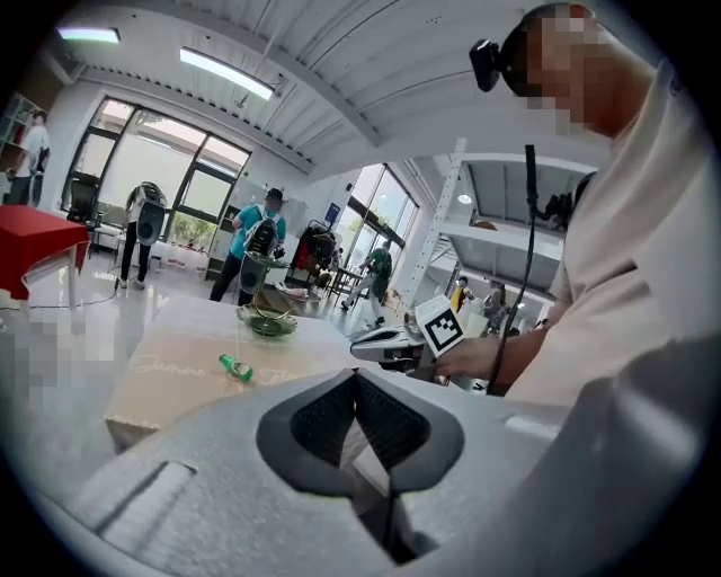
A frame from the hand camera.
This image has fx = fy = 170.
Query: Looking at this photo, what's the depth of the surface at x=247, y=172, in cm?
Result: 225.8 cm
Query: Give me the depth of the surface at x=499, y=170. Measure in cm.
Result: 62.2 cm
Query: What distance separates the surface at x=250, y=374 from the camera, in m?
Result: 0.351 m
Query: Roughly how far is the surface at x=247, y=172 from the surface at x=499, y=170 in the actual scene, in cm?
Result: 332.4 cm
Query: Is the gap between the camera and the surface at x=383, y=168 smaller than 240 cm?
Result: Nope
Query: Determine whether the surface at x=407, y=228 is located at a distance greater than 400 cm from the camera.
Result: Yep
